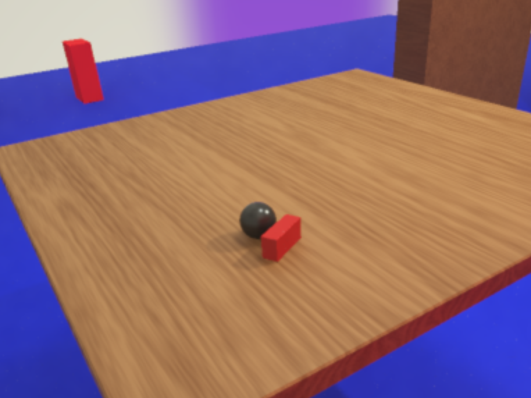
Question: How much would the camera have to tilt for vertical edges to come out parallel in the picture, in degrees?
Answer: about 27 deg

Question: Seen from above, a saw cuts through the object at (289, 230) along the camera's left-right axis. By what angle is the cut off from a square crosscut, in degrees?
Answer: about 33 deg

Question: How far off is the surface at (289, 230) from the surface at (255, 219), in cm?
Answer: about 4.1 centimetres

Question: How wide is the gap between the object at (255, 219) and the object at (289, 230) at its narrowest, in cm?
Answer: about 0.6 centimetres

